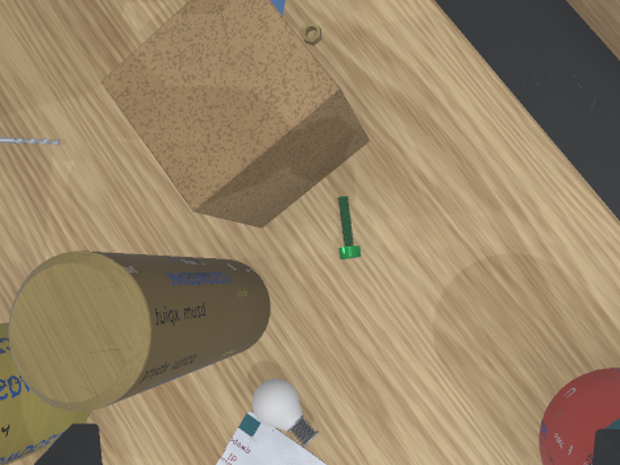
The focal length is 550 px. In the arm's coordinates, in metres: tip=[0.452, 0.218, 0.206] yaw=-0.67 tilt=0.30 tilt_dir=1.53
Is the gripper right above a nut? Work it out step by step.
Nut: at (308, 29)
Where the gripper would land: (403, 349)
Error right in the image ≈ -0.050 m
Error up in the image ≈ 0.174 m
Image right, in the arm's axes = (cos(yaw), sin(yaw)) = (cos(-0.67), sin(-0.67)) = (0.784, -0.621)
Image up, in the arm's axes = (-sin(yaw), cos(yaw)) = (0.621, 0.784)
Move = error right × image right + error up × image up = -0.050 × (0.784, -0.621) + 0.174 × (0.621, 0.784) = (0.069, 0.167) m
Target = tip + move = (0.452, 0.218) + (0.069, 0.167) = (0.521, 0.385) m
Length of the move = √(0.069² + 0.167²) = 0.181 m
Lined up (within 0.02 m)? 0.181 ≥ 0.02, so no
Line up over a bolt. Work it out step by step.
Bolt: at (346, 231)
Where the gripper would land: (403, 349)
Error right in the image ≈ -0.028 m
Error up in the image ≈ 0.062 m
Image right, in the arm's axes = (cos(yaw), sin(yaw)) = (cos(-0.67), sin(-0.67)) = (0.784, -0.621)
Image up, in the arm's axes = (-sin(yaw), cos(yaw)) = (0.621, 0.784)
Move = error right × image right + error up × image up = -0.028 × (0.784, -0.621) + 0.062 × (0.621, 0.784) = (0.017, 0.066) m
Target = tip + move = (0.452, 0.218) + (0.017, 0.066) = (0.469, 0.284) m
Length of the move = √(0.017² + 0.066²) = 0.068 m
Already lined up (within 0.02 m)? 0.068 ≥ 0.02, so no
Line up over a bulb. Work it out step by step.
Bulb: at (282, 409)
Where the gripper would land: (403, 349)
Error right in the image ≈ -0.059 m
Error up in the image ≈ -0.028 m
Image right, in the arm's axes = (cos(yaw), sin(yaw)) = (cos(-0.67), sin(-0.67)) = (0.784, -0.621)
Image up, in the arm's axes = (-sin(yaw), cos(yaw)) = (0.621, 0.784)
Move = error right × image right + error up × image up = -0.059 × (0.784, -0.621) + (-0.028) × (0.621, 0.784) = (-0.064, 0.015) m
Target = tip + move = (0.452, 0.218) + (-0.064, 0.015) = (0.388, 0.233) m
Length of the move = √((-0.064)² + 0.015²) = 0.066 m
Already lined up (within 0.02 m)? 0.066 ≥ 0.02, so no
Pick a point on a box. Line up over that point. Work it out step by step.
Box: at (236, 104)
Where the gripper would land: (403, 349)
Error right in the image ≈ -0.058 m
Error up in the image ≈ 0.107 m
Image right, in the arm's axes = (cos(yaw), sin(yaw)) = (cos(-0.67), sin(-0.67)) = (0.784, -0.621)
Image up, in the arm's axes = (-sin(yaw), cos(yaw)) = (0.621, 0.784)
Move = error right × image right + error up × image up = -0.058 × (0.784, -0.621) + 0.107 × (0.621, 0.784) = (0.021, 0.120) m
Target = tip + move = (0.452, 0.218) + (0.021, 0.120) = (0.473, 0.338) m
Length of the move = √(0.021² + 0.120²) = 0.122 m
Already lined up (within 0.02 m)? 0.122 ≥ 0.02, so no
